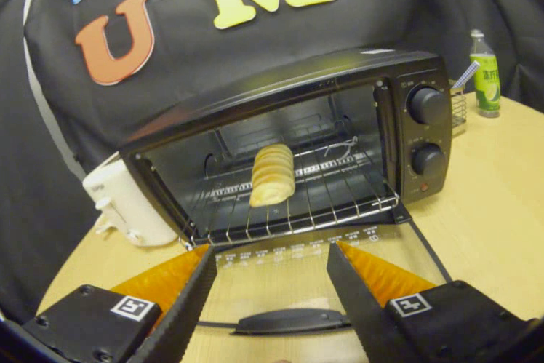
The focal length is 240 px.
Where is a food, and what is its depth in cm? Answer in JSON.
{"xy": [274, 172], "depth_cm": 22.5}
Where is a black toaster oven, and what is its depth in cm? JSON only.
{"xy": [339, 130], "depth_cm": 36.5}
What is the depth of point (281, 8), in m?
0.49
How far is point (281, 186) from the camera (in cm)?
21.0
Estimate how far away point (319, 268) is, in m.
0.22
